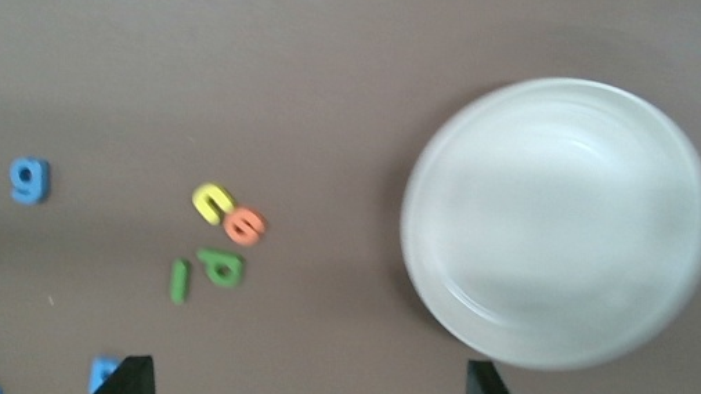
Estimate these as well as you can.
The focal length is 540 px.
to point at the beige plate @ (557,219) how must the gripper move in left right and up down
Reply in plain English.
Shift it 15.8 cm to the right and 0.6 cm up.
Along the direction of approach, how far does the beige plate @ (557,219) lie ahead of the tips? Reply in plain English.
It's 21.1 cm.
